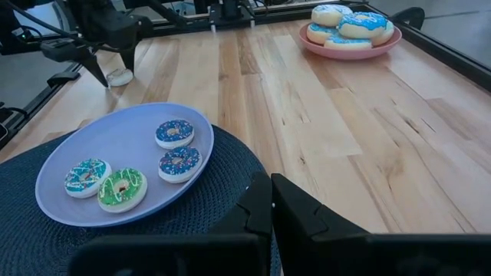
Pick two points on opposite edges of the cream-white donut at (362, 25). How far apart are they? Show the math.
Actual size ≈ 8.3 cm
Opposite edges: (338, 25), (386, 25)
Size in pixels = 386 - 338 = 48 px
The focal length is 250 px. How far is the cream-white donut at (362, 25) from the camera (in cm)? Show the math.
Depth = focal length · actual size / size in pixels = 250 · 8.3 / 48 = 43.2 cm
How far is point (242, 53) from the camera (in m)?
0.545
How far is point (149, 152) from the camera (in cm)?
31.1
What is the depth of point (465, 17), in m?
2.658
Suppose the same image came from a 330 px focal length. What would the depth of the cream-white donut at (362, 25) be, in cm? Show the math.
Depth = focal length · actual size / size in pixels = 330 · 8.3 / 48 = 57.1 cm
